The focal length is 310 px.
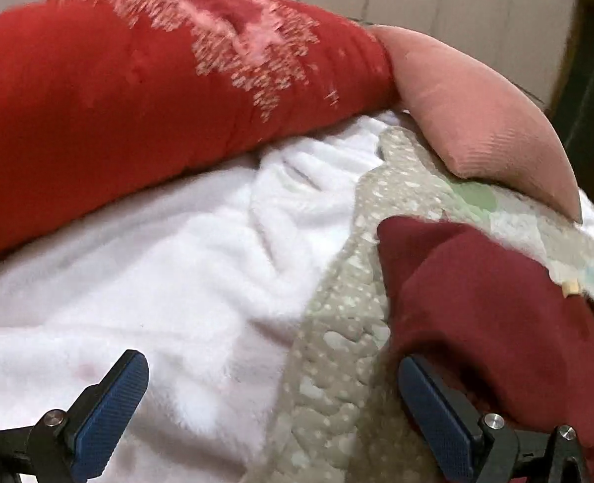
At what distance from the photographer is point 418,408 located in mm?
88

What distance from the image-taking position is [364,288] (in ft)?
0.626

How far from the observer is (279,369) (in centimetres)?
14.7

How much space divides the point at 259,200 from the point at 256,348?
12.6 centimetres

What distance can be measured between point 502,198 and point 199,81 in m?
0.382

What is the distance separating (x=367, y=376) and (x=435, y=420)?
0.072 meters

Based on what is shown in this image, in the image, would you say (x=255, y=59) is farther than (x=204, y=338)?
Yes

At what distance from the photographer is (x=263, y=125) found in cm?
26.5

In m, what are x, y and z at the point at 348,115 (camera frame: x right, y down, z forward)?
(0.078, -0.186, 0.424)

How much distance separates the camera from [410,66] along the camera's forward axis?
43.5 cm

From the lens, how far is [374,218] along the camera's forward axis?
0.809 feet

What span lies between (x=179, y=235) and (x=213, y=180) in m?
0.063

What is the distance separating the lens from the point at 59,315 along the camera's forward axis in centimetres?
13.8

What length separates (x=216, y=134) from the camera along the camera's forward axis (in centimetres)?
22.7

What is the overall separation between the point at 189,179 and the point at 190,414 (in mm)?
184

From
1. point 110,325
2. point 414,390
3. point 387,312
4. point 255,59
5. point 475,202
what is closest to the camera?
point 414,390

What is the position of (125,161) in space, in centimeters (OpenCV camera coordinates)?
(-10.9, -5.5, 17.2)

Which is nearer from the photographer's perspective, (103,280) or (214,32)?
(103,280)

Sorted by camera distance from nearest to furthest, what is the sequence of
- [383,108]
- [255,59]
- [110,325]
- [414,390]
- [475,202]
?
[414,390] < [110,325] < [255,59] < [475,202] < [383,108]

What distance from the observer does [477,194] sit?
332 mm

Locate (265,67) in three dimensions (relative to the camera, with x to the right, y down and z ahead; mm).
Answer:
(-25, -161, 249)

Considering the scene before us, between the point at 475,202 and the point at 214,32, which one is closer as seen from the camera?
the point at 214,32

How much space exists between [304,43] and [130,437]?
1.285ft
